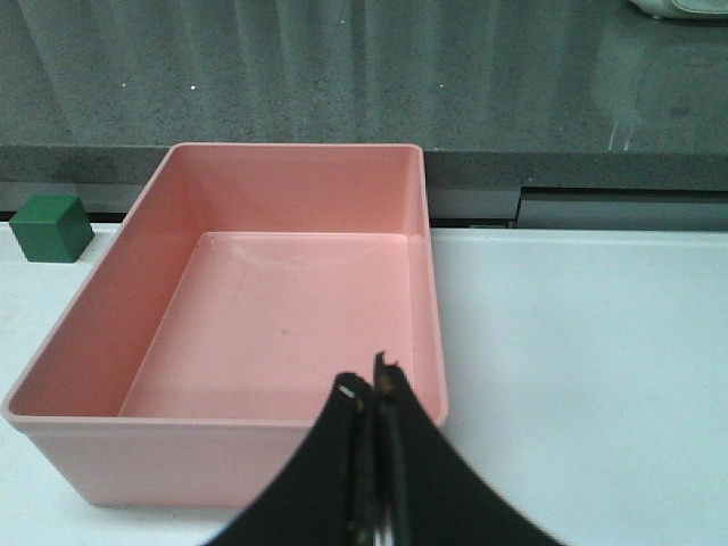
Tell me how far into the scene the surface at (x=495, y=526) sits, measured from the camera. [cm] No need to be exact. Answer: 6 centimeters
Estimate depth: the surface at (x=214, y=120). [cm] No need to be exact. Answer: 61 centimeters
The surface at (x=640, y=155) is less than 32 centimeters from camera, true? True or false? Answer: false
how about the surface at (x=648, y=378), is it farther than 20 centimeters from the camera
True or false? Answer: true
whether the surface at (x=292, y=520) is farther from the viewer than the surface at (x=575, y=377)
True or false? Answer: false
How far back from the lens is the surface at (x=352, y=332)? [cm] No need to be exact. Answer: 48 centimeters
